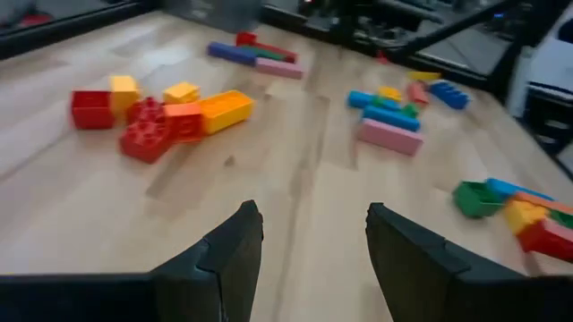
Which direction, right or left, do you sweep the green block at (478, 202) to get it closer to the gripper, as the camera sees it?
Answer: left
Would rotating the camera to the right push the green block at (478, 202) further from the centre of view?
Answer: no
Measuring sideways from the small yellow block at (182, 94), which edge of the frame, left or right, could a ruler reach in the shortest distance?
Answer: left
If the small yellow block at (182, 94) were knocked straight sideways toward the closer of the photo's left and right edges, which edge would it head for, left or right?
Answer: left
